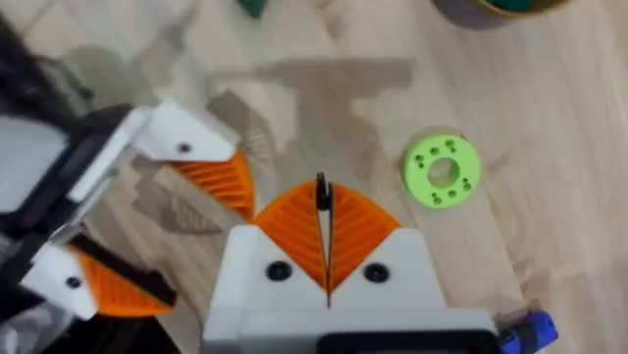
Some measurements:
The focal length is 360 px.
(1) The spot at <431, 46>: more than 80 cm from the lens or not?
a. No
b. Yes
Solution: a
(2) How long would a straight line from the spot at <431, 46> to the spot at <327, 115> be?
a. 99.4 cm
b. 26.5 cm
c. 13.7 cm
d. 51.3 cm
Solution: c
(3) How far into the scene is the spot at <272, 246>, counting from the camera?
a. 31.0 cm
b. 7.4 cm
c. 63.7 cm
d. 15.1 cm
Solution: d
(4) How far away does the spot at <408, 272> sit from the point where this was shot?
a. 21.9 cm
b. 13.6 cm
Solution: b
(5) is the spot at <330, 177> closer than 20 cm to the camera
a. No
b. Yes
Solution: a
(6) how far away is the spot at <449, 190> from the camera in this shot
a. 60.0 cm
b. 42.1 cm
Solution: b
